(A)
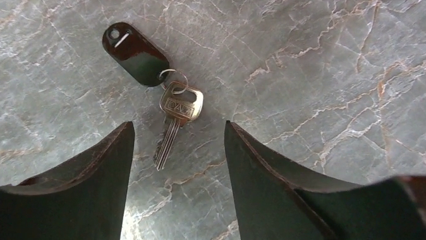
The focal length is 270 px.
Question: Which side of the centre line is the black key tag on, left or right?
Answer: left

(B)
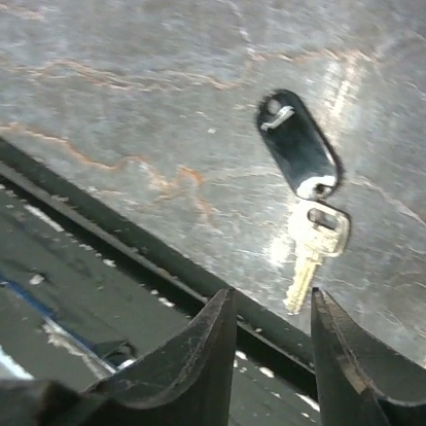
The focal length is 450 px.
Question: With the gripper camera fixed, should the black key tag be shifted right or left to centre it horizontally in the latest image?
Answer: left

